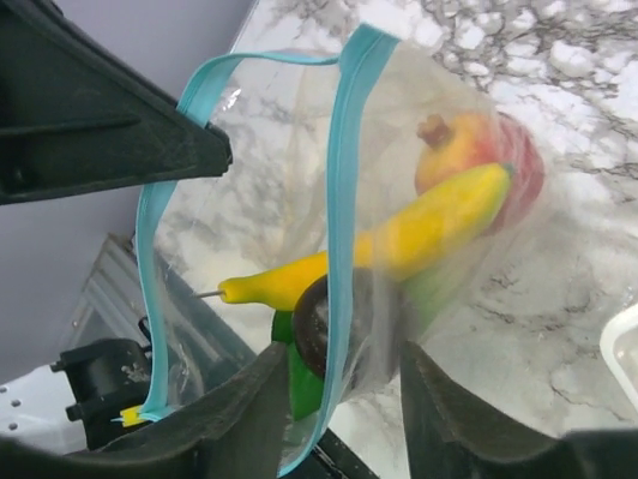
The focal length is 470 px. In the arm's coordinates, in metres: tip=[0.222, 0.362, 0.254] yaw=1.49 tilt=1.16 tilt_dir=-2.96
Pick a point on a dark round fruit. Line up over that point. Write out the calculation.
Dark round fruit: pixel (310, 333)
Going straight down, the gripper lands at: (521, 374)
Error right in the image ≈ -0.064 m
Error up in the image ≈ 0.017 m
Image right, in the arm's axes = (cos(yaw), sin(yaw)) = (cos(1.49), sin(1.49)) = (0.081, 0.997)
Image up, in the arm's axes = (-sin(yaw), cos(yaw)) = (-0.997, 0.081)
Move = error right × image right + error up × image up = -0.064 × (0.081, 0.997) + 0.017 × (-0.997, 0.081) = (-0.022, -0.062) m
Target = tip + move = (0.222, 0.362) + (-0.022, -0.062) = (0.200, 0.300) m
Length of the move = √((-0.022)² + (-0.062)²) = 0.066 m
Lined up before moving (within 0.02 m)? 0.066 ≥ 0.02, so no
